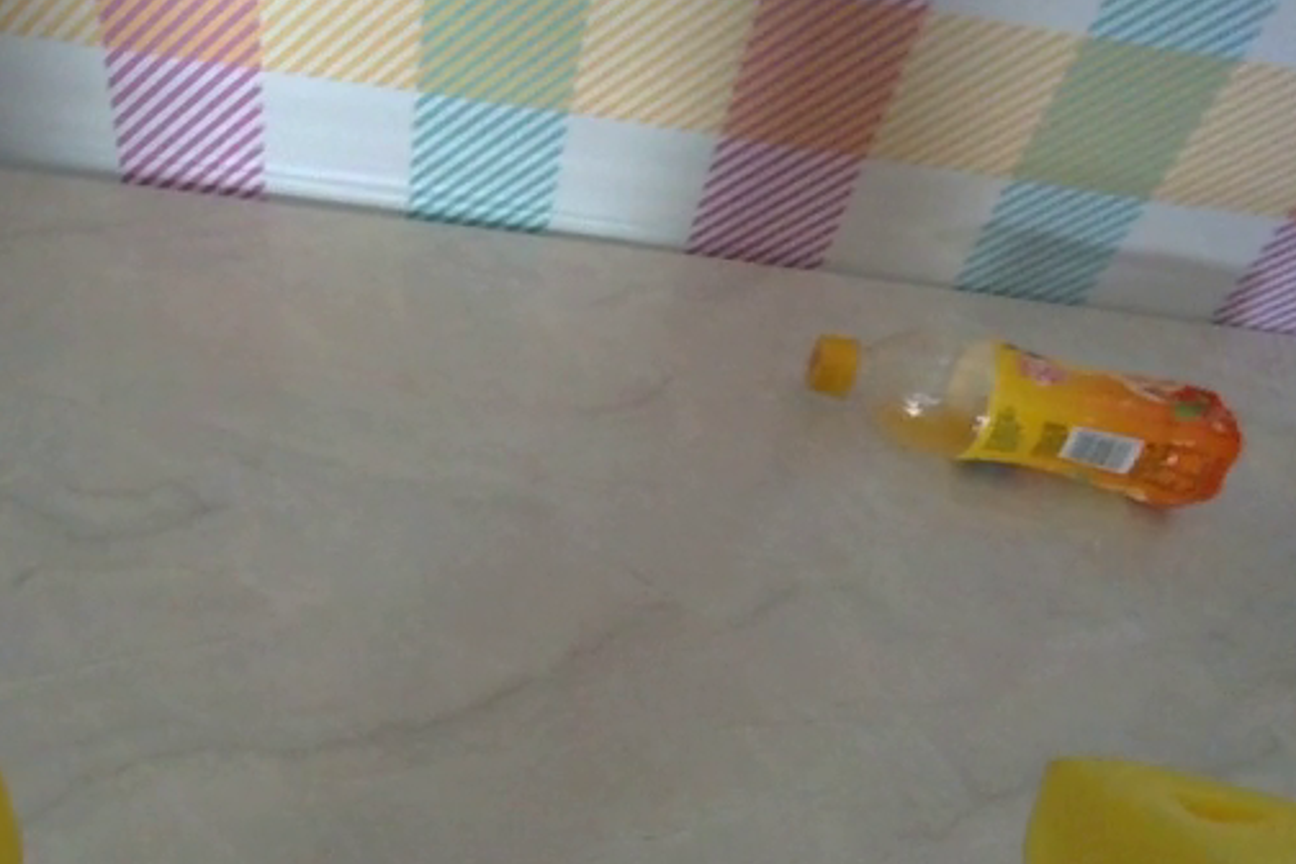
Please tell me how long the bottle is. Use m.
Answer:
0.204
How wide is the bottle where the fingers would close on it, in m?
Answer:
0.053
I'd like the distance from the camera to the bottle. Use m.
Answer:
0.483
